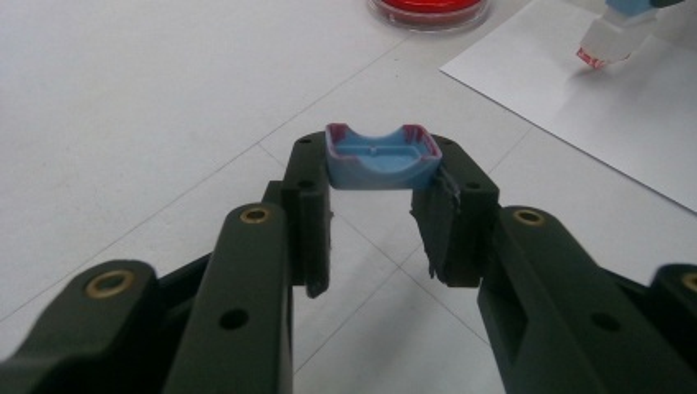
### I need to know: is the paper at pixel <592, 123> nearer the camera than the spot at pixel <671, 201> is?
no

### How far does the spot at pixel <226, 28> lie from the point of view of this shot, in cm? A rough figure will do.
roughly 23 cm

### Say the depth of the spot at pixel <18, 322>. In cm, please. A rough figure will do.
roughly 13 cm

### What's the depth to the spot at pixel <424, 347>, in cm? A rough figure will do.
roughly 12 cm

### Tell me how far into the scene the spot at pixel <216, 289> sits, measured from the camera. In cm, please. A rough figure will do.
roughly 6 cm

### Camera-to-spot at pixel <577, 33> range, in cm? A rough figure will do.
roughly 21 cm

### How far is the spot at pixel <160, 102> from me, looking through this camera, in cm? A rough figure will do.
roughly 20 cm

